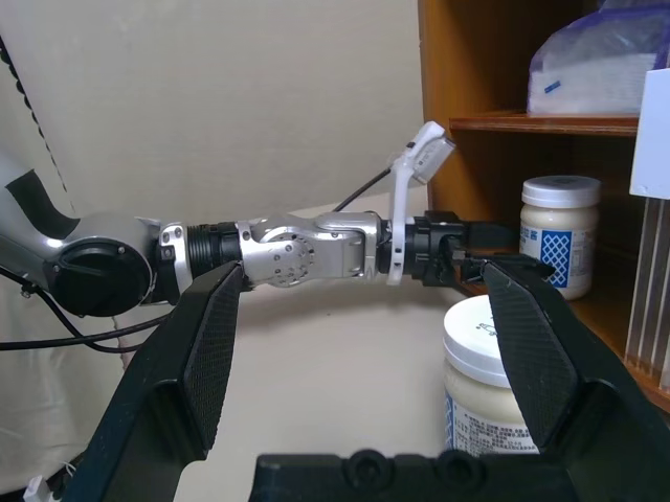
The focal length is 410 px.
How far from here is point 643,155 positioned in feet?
0.637

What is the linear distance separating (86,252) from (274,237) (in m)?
0.132

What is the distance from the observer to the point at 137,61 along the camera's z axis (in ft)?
2.838

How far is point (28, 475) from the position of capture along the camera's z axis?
1.027 m

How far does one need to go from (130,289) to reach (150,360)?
25.4 cm

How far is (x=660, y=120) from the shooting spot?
0.609 feet

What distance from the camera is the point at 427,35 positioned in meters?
0.351

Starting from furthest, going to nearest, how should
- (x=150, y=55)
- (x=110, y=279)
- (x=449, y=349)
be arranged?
1. (x=150, y=55)
2. (x=110, y=279)
3. (x=449, y=349)

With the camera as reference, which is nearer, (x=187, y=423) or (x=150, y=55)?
(x=187, y=423)

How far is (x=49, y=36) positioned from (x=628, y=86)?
991 millimetres

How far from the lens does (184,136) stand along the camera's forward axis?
3.091 ft

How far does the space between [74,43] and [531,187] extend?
0.927 m

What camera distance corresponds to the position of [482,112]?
38.1 cm

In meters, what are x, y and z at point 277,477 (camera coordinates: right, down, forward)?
(-0.008, 0.033, 0.060)

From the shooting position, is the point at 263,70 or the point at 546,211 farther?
the point at 263,70

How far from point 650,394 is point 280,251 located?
254 millimetres

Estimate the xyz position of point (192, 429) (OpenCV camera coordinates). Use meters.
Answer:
(-0.024, 0.031, 0.072)

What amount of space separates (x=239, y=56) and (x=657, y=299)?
92.4cm

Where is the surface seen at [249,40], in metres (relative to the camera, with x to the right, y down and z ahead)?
(-0.181, -0.474, 0.915)

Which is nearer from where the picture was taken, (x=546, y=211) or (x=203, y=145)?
(x=546, y=211)

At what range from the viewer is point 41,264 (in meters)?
0.286

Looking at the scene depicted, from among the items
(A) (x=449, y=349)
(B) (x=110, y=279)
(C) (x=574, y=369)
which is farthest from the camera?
(B) (x=110, y=279)

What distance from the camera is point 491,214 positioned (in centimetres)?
41.5
